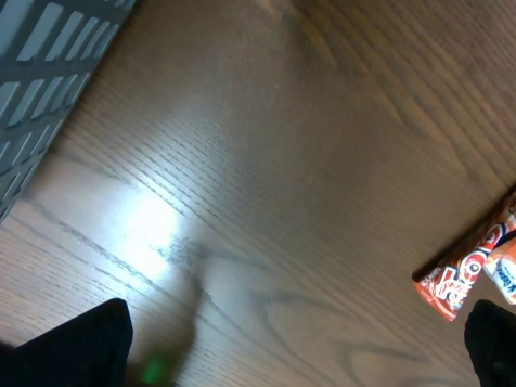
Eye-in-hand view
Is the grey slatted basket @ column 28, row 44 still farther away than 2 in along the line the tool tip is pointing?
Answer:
yes
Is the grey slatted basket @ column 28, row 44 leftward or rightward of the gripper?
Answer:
The grey slatted basket @ column 28, row 44? left.
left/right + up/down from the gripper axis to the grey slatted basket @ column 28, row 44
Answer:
Move 4.1 in left and 2.6 in up.
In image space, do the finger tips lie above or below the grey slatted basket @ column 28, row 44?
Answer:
In the shot, the finger tips are below the grey slatted basket @ column 28, row 44.
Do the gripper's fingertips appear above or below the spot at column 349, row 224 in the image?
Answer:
In the image, the gripper's fingertips are below the spot at column 349, row 224.
